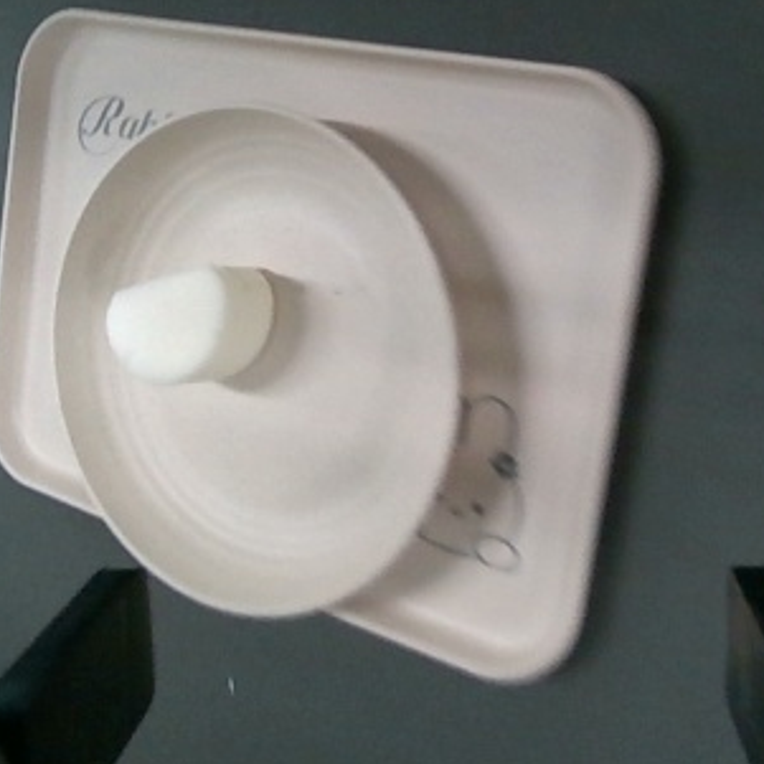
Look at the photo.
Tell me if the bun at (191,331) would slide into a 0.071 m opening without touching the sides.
Yes
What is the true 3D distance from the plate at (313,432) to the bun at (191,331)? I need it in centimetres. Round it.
Around 7 cm
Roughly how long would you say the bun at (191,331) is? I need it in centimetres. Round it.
Around 6 cm
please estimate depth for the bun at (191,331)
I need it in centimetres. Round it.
Around 37 cm
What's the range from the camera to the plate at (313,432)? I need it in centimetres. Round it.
Around 40 cm
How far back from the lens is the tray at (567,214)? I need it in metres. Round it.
Around 0.35 m
